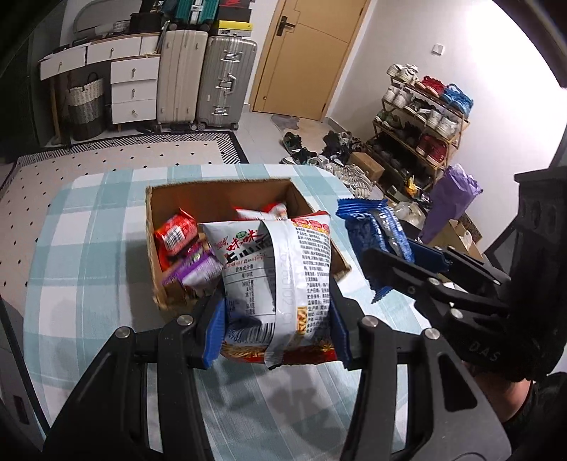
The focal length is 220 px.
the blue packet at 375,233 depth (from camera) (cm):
14.7
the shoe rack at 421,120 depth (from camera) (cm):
111.3
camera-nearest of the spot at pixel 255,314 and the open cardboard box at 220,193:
spot at pixel 255,314
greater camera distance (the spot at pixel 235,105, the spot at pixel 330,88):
spot at pixel 330,88
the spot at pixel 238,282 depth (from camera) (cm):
9.3
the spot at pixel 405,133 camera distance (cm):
131.6
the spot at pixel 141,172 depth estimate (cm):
40.0
